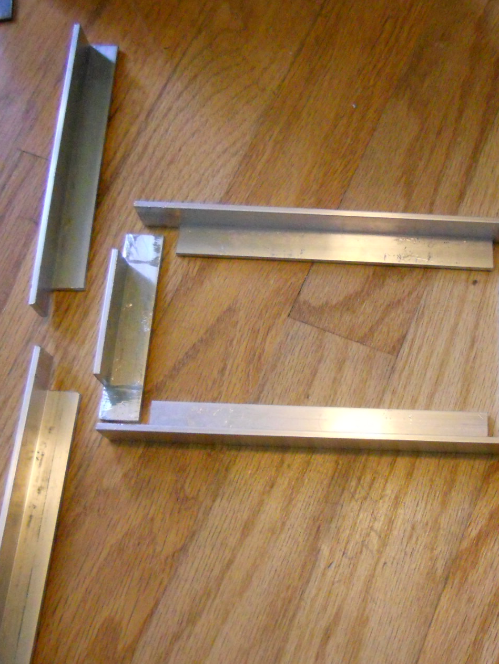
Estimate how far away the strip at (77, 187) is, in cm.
43.2
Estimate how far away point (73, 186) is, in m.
0.422
